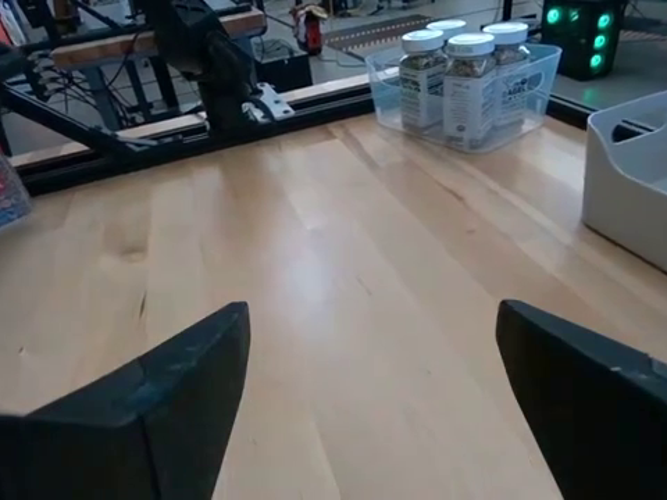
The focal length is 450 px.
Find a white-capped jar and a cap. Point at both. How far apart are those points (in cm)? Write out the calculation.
White-capped jar: pixel (468, 95), depth ≈ 46.1 cm
Cap: pixel (512, 32), depth ≈ 45.3 cm
Gap across the image ≈ 7.3 cm
Depth gap = 46.1 − 45.3 = 0.8 cm
Distance = √(gap across the image² + depth gap²) = √(7.3² + 0.8²) = 7.3 cm
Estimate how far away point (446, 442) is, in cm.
23.1
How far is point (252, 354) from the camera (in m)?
0.298
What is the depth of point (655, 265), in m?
0.309
